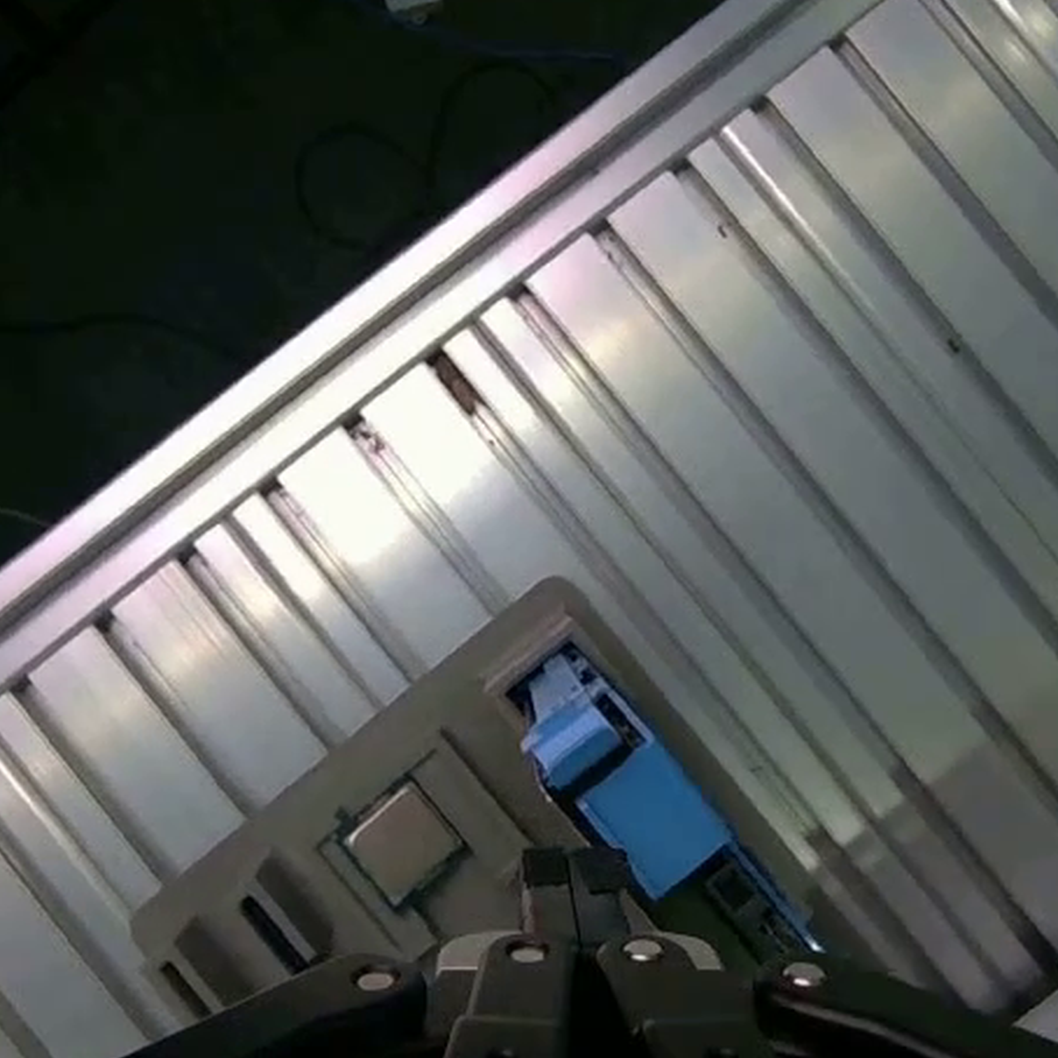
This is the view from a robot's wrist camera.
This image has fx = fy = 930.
Operator: If the disk tows the small square processor chip at (401,840) behind it, which way is the pair heading in the image, left or right?
(a) left
(b) right
Robot: b
Operator: Reading the picture like a line of English text, which of the small square processor chip at (401,840) or the disk would you reach first?
(a) the disk
(b) the small square processor chip
Robot: b
Operator: To get the disk sharp after focusing on the small square processor chip at (401,840), would the focus have to move farther out?
(a) yes
(b) no
Robot: b
